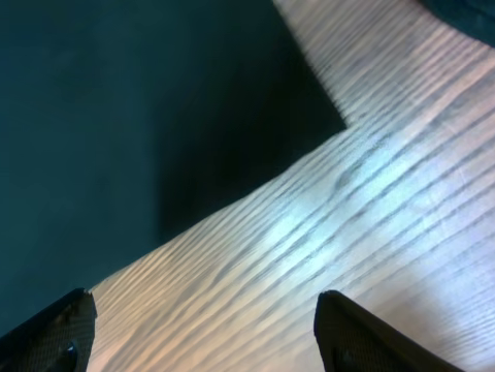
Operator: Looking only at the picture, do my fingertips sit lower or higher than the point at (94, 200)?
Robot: In the picture, the fingertips appear lower than the point at (94, 200).
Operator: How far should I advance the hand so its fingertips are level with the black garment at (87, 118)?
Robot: Around 7.6cm forward.
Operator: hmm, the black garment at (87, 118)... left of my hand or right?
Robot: For the black garment at (87, 118), it's left.
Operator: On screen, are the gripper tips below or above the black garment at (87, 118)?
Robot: The gripper tips appear below the black garment at (87, 118) in the image.
